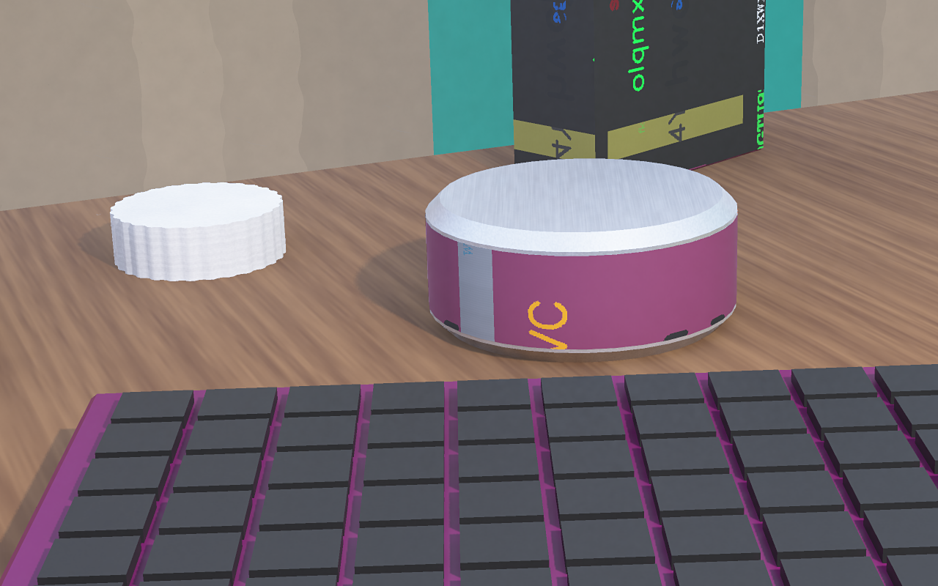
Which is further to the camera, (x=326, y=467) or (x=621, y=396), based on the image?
(x=621, y=396)

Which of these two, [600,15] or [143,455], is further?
[600,15]

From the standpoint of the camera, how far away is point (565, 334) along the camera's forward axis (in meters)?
0.468

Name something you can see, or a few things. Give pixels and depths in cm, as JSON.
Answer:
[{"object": "cap", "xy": [198, 231], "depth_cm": 54.8}]

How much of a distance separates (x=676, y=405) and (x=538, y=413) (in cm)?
3.0

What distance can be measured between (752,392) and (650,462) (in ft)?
0.148

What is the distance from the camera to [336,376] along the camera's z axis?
0.470 m

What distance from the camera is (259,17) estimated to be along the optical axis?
12.409 feet

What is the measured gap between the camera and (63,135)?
375.4 centimetres

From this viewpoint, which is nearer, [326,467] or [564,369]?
[326,467]

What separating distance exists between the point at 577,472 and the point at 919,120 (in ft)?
1.317

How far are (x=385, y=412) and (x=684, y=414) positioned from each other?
0.213 ft

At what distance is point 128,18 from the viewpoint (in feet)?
12.194

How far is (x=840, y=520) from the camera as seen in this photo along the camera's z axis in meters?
0.341

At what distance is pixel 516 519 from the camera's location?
34.7cm

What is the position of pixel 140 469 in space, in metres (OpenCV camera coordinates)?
(-0.067, 0.036, 0.374)

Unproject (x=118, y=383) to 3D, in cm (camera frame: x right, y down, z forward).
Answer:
(-9.0, 2.3, 47.0)

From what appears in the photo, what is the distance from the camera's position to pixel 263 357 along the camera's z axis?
486mm
